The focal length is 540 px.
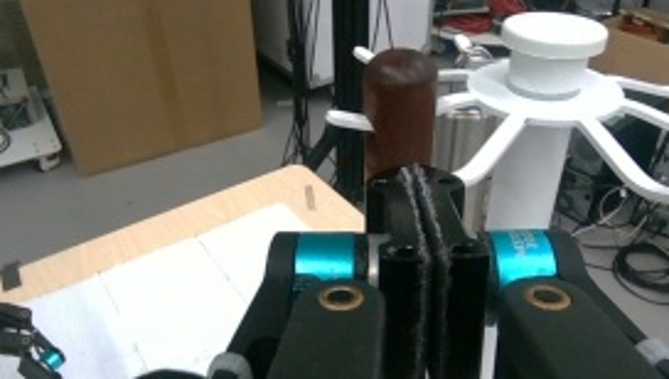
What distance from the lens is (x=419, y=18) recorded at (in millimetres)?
2632

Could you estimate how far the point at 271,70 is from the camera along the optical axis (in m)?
2.705

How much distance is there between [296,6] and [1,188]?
128.5 centimetres

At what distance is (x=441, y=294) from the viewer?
0.266ft

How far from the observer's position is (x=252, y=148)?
7.070 ft

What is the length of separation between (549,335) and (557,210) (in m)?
1.891

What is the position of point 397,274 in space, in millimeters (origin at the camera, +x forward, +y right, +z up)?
(81, 10, -13)

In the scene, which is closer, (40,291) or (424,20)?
(40,291)

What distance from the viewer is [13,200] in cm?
189.4

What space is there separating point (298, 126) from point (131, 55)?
0.715 meters

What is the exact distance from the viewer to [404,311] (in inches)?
3.20

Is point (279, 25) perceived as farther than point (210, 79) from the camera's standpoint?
Yes

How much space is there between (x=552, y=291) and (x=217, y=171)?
6.590ft

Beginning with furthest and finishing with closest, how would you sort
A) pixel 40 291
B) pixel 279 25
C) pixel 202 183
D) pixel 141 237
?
1. pixel 279 25
2. pixel 202 183
3. pixel 141 237
4. pixel 40 291

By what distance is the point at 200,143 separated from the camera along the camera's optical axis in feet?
7.194

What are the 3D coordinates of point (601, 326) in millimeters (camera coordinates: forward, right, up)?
(64, 33, -17)

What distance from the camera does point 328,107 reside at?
7.982 feet

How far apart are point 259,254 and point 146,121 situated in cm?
150.2

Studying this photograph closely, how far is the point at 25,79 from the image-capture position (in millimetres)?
2281

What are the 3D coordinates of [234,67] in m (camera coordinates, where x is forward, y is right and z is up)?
(2.120, -0.390, 0.479)

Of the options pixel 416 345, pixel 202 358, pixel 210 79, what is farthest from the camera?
pixel 210 79

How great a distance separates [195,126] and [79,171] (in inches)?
17.74

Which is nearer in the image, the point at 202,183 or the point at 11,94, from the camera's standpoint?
the point at 202,183
